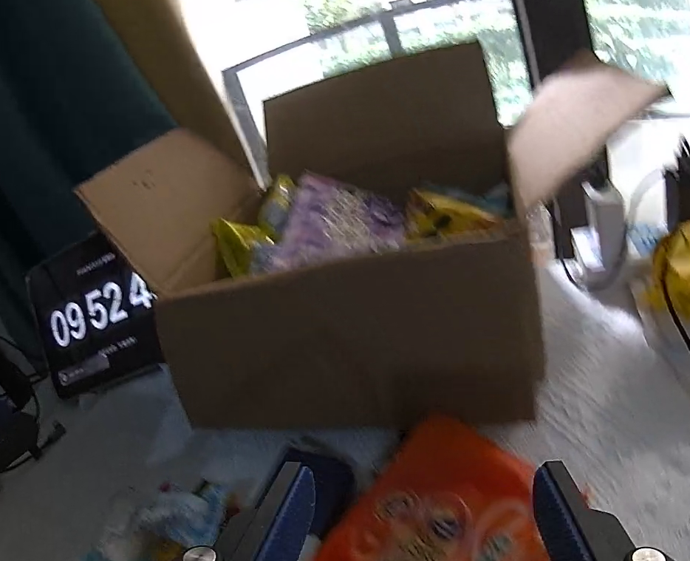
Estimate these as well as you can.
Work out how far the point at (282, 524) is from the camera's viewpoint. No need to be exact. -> Around 9 centimeters.
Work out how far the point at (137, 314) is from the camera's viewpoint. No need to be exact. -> Around 50 centimeters.
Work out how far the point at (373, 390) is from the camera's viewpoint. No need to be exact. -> Around 28 centimeters.
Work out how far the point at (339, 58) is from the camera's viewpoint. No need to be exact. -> Around 178 centimeters.
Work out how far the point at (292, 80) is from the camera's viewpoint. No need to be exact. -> Around 188 centimeters.
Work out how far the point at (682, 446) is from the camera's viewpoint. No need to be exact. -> Around 20 centimeters.
